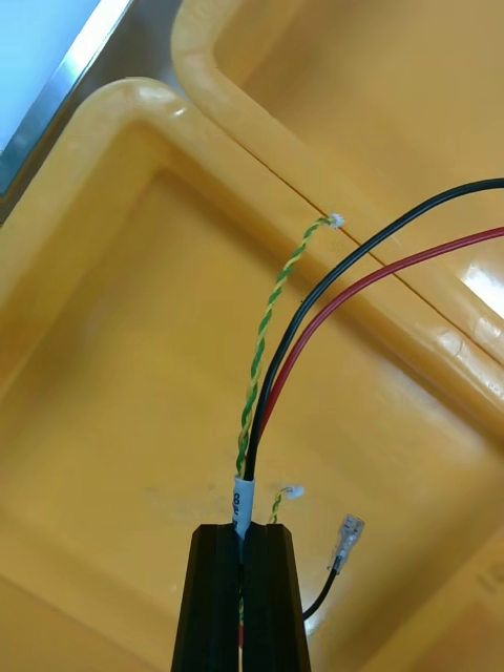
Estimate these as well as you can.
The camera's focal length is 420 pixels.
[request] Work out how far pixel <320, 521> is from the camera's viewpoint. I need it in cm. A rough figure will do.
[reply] 26
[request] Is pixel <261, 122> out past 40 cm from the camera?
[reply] No
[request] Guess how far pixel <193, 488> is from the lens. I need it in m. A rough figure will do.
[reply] 0.25
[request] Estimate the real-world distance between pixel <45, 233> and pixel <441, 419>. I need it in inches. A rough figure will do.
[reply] 9
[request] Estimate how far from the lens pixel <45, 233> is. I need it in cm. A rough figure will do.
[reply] 16
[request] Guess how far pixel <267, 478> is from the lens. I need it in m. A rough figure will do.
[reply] 0.25
